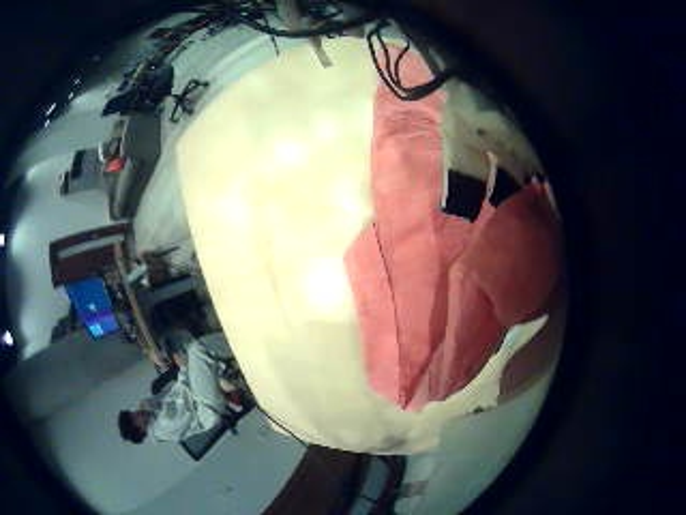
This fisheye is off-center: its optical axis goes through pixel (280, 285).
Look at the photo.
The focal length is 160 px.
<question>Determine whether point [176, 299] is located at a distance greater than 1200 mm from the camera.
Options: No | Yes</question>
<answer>Yes</answer>
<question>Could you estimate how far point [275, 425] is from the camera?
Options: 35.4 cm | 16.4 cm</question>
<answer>35.4 cm</answer>
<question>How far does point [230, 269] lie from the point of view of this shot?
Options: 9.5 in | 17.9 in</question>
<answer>9.5 in</answer>
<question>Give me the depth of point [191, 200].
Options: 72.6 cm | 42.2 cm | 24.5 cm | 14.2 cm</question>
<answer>24.5 cm</answer>
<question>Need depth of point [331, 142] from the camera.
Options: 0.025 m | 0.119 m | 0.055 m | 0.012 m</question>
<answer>0.119 m</answer>
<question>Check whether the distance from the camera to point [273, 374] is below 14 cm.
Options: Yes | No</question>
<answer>No</answer>
